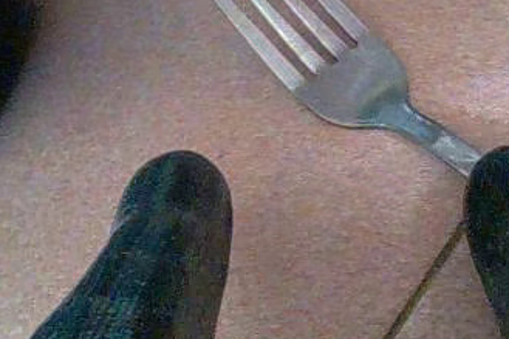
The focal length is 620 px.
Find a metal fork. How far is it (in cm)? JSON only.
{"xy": [355, 87], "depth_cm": 13.5}
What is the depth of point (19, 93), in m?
0.174
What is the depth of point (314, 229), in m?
0.120
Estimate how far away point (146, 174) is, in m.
0.100
